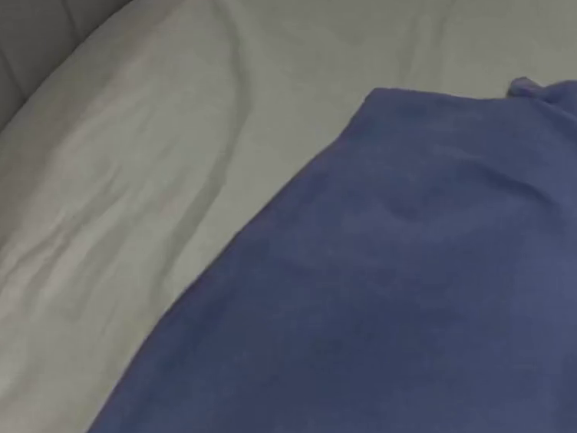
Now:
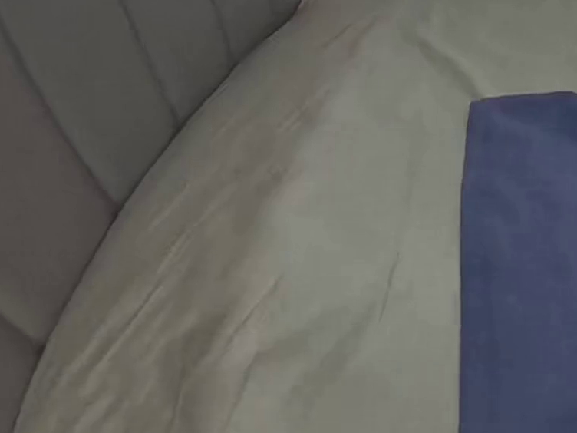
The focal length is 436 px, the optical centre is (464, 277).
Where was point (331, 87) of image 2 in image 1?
[136, 49]
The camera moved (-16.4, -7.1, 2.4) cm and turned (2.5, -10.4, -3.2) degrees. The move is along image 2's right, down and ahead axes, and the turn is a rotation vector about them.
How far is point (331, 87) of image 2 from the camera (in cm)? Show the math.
Same point in image 1: (136, 49)
Lens distortion: too large to triangulate
Estimated depth ≈ 44.4 cm
